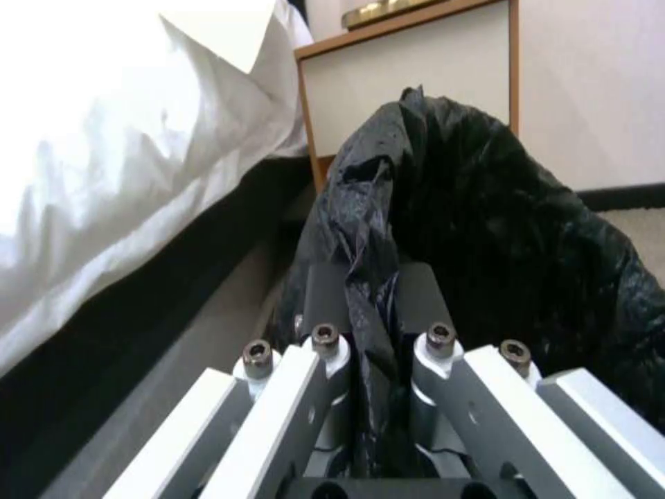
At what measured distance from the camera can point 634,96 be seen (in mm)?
770

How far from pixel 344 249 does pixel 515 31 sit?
563 millimetres

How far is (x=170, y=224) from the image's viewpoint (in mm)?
418

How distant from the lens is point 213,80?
0.469 metres

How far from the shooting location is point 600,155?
82.7cm

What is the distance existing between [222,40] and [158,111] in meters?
0.101

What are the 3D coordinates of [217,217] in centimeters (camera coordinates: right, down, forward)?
(-19.0, -4.6, 55.5)

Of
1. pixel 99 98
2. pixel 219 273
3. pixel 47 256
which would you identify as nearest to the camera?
pixel 47 256

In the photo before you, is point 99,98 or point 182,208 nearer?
point 99,98

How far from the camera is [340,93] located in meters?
0.657

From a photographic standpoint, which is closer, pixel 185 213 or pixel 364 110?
pixel 185 213

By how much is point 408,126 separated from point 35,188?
1.005 feet

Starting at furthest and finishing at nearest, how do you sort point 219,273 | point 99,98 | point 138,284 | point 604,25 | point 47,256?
point 604,25, point 219,273, point 138,284, point 99,98, point 47,256

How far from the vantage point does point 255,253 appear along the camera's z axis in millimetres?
836

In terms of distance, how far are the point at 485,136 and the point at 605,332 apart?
0.383ft

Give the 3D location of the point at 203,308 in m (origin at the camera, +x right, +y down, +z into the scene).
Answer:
(-0.219, 0.067, 0.569)

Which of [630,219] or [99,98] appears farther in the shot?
[630,219]

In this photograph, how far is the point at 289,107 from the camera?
1.926ft

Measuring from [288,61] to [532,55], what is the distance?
0.624m

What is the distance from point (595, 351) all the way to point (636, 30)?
82.8 centimetres

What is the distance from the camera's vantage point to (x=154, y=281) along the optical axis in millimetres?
445

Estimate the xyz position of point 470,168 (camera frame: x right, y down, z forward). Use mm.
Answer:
(75, -35, 186)

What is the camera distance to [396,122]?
0.466 feet
